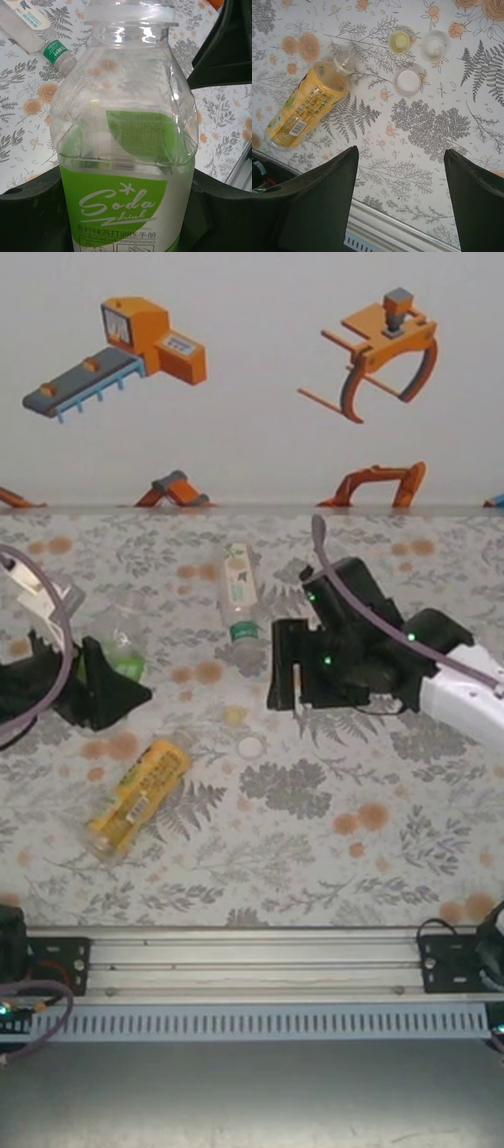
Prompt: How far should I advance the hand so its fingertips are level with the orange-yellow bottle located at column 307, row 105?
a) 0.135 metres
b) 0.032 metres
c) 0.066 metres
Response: a)

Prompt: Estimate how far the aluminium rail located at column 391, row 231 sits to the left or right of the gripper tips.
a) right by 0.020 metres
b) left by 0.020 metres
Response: b)

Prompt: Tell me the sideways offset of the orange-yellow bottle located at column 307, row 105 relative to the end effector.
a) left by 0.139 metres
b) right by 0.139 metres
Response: a)

